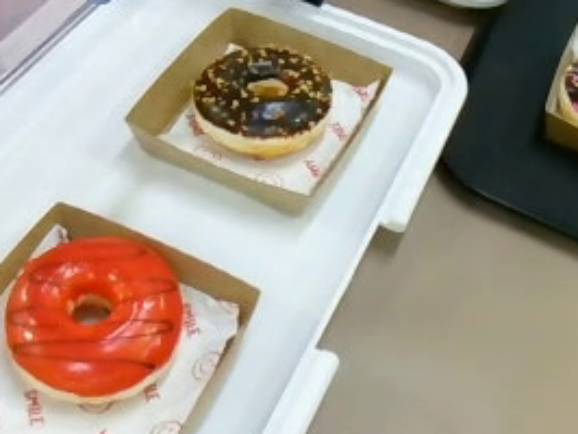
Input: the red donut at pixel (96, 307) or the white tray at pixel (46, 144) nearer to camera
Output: The red donut.
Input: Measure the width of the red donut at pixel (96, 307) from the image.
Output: 90 mm.
